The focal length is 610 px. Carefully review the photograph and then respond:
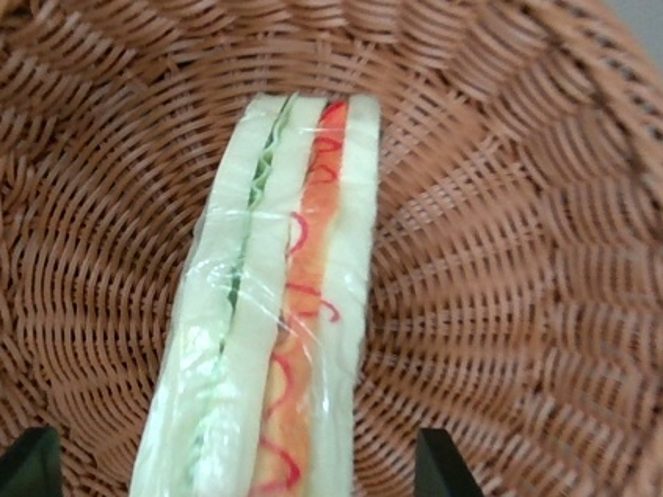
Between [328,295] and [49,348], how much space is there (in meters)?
0.146

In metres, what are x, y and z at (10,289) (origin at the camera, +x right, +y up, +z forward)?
(-0.134, -0.017, 0.243)

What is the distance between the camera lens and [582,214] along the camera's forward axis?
0.218m

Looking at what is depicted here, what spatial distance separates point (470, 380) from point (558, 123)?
0.347 feet

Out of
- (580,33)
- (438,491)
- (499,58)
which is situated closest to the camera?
(438,491)

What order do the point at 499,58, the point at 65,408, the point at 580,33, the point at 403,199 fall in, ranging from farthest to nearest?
the point at 65,408
the point at 403,199
the point at 499,58
the point at 580,33

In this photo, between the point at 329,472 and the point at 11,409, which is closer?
the point at 329,472

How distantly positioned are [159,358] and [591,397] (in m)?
0.167

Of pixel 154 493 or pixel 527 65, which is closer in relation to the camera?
pixel 154 493

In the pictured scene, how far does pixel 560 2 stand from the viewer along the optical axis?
17.5cm

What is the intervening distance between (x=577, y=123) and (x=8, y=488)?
0.186 metres

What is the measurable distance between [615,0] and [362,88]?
9.5 cm

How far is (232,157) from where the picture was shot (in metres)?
0.193

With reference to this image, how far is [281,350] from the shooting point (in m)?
0.152

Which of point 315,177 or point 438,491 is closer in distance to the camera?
point 438,491

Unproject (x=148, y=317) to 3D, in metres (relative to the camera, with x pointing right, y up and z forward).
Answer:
(-0.075, -0.028, 0.243)

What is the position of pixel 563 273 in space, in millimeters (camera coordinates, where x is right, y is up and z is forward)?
(87, -9, 236)

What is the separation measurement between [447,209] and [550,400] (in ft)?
0.284

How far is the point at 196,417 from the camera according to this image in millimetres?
138

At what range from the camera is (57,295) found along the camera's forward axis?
0.242 metres

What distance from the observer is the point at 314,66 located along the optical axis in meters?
0.220

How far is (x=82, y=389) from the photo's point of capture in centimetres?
25.1

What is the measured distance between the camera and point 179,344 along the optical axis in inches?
5.96
